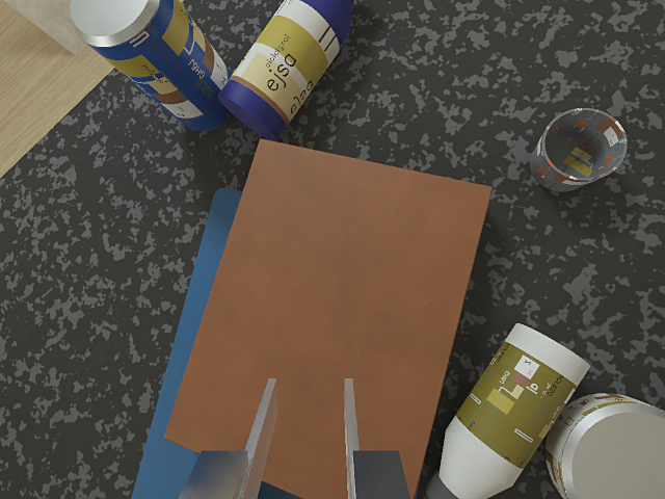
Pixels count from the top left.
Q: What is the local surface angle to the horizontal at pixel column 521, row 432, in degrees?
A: 11 deg
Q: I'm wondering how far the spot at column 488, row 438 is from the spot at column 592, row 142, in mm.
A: 222 millimeters
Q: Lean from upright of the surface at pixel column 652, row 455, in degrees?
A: 90 deg
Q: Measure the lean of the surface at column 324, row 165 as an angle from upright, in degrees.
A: 90 deg
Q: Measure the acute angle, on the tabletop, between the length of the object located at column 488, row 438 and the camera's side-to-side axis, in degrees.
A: 55 deg
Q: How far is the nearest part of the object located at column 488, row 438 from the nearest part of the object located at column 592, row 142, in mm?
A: 103 millimeters
